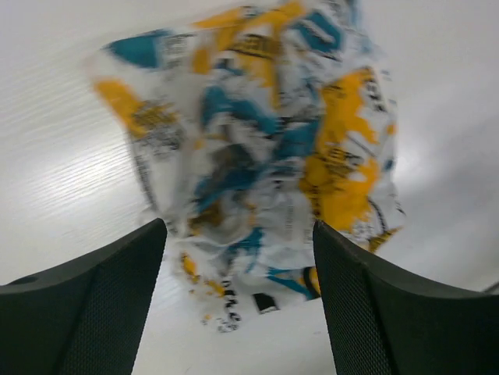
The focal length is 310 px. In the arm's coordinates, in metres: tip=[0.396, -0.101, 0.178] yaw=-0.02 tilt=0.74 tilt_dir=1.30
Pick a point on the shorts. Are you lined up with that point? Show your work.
Shorts: pixel (265, 149)
Going straight down, the gripper lands at: (213, 187)
Offset right in the picture ≈ 0.041 m
Offset up in the picture ≈ 0.033 m
Picture right, in the arm's axes = (cos(yaw), sin(yaw)) = (cos(-0.02), sin(-0.02)) = (1.000, -0.020)
Picture up, in the arm's axes = (-sin(yaw), cos(yaw)) = (0.020, 1.000)
Move = offset right × picture right + offset up × picture up = 0.041 × (1.000, -0.020) + 0.033 × (0.020, 1.000) = (0.042, 0.032) m
New position = tip + move = (0.396, -0.101) + (0.042, 0.032) = (0.438, -0.069) m
Distance to move = √(0.042² + 0.032²) = 0.053 m
Lined up (within 0.02 m)? 0.053 ≥ 0.02, so no
